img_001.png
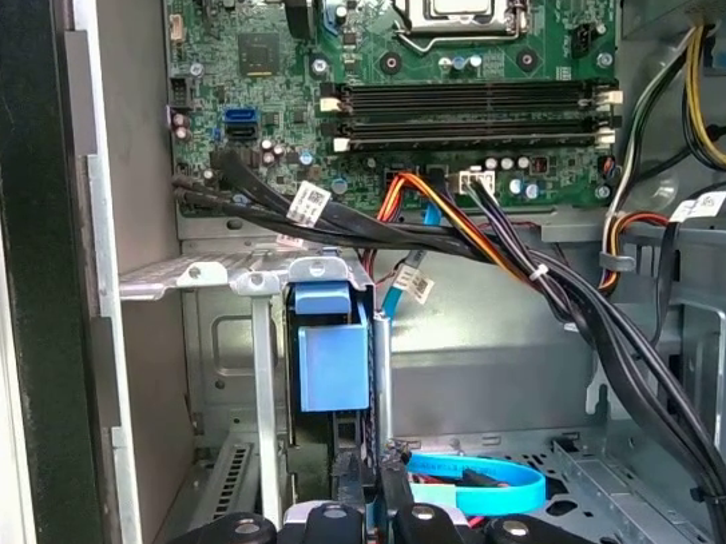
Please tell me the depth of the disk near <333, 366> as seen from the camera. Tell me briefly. The camera is 161 millimeters from the disk near <333, 366>.
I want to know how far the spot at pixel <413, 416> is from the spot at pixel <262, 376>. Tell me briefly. Straight line: 188 millimeters.
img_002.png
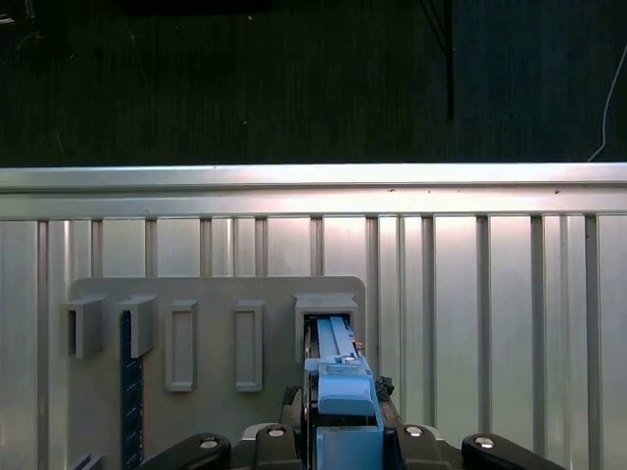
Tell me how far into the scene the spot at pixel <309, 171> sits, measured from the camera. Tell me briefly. Around 277 millimeters.
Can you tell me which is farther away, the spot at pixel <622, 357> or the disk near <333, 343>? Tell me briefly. The spot at pixel <622, 357> is the farther one.
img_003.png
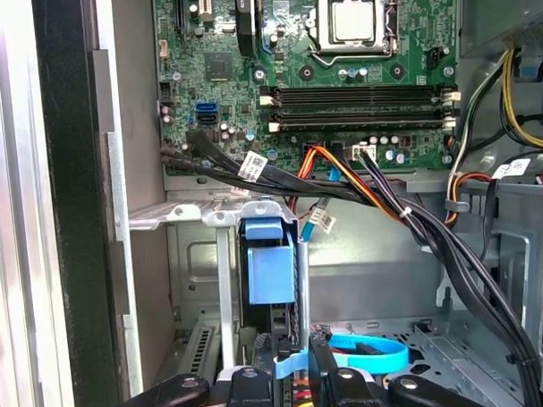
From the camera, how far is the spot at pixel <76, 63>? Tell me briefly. About 132 millimeters.
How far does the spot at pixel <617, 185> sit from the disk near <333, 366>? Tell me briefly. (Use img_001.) I'd say 222 millimeters.
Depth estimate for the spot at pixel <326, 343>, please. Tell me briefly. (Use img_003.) I'd estimate 142 millimeters.
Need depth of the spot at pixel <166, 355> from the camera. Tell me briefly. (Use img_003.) About 271 millimeters from the camera.
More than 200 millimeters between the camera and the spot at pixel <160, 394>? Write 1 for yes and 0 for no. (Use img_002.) 1
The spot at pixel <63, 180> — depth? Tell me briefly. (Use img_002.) Approximately 276 millimeters.
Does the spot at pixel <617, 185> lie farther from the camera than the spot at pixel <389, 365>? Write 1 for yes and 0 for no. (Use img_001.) 1
